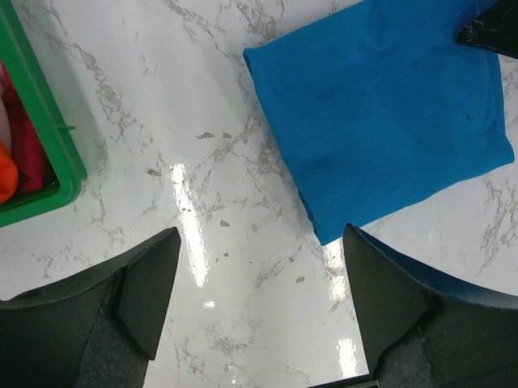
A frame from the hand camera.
Prompt: how much to nudge the hand left or right for the green basket near (x=17, y=54)
(in cm) Answer in a sentence.
Response: Laterally, the green basket near (x=17, y=54) lies away from the gripper tips by 18.1 centimeters left.

Prompt: What distance along the pointing axis separates the jaws from the green basket near (x=17, y=54), in cm? Answer in a sentence.
Response: The approach depth from the fingertips to the green basket near (x=17, y=54) is about 14.9 centimeters.

Prompt: Give me the depth of the blue cloth near (x=384, y=111). (in cm) Answer in a sentence.
Response: The z-distance from the camera to the blue cloth near (x=384, y=111) is 31.1 centimeters.

Prompt: Operator check: the blue cloth near (x=384, y=111) left or right of TCP? Answer in a sentence.
Response: In the photo, the blue cloth near (x=384, y=111) is found to the right of the gripper.

